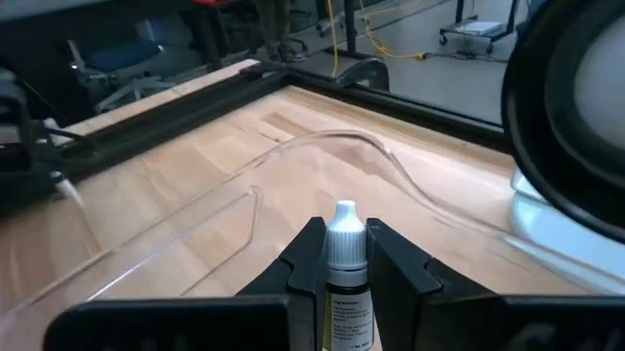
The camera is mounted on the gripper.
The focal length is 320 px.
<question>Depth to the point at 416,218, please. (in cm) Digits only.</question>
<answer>24.2</answer>
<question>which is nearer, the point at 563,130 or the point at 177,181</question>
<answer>point at 563,130</answer>
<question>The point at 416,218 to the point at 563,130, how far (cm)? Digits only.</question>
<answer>12.6</answer>
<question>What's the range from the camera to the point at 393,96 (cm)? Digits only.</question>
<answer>37.3</answer>
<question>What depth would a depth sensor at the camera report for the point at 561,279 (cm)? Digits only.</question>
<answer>18.7</answer>
